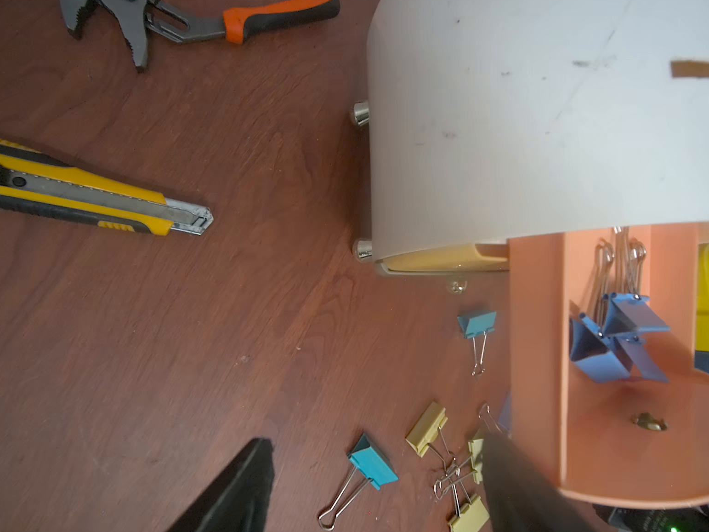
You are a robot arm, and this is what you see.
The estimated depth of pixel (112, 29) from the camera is 232 millimetres.
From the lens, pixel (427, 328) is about 352 millimetres away.
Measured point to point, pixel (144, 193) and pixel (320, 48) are 203 millimetres apart.
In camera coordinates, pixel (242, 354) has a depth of 263 millimetres.
